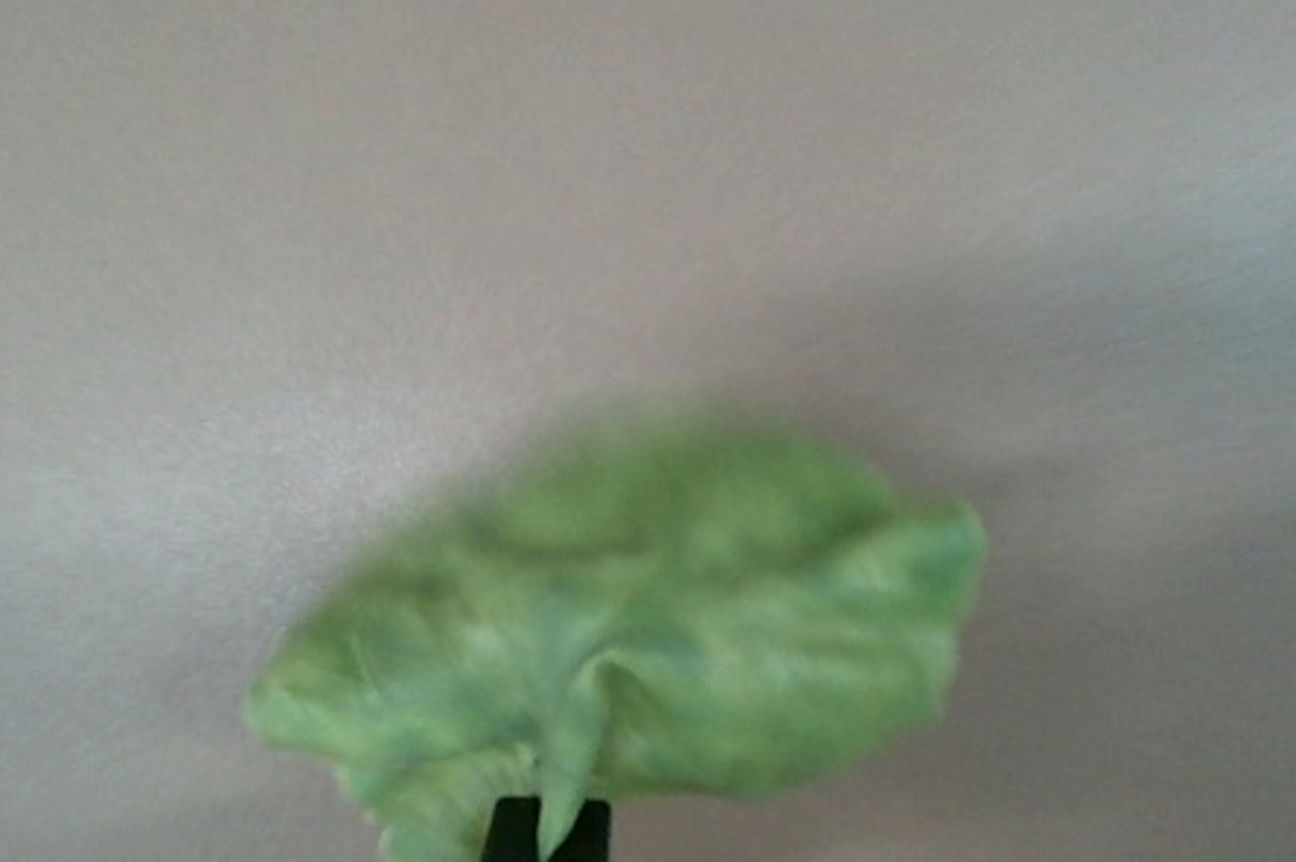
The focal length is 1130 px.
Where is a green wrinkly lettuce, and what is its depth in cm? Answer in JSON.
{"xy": [700, 604], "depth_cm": 16.7}
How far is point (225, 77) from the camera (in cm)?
21.0
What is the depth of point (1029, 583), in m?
0.206
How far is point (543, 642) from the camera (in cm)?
16.6
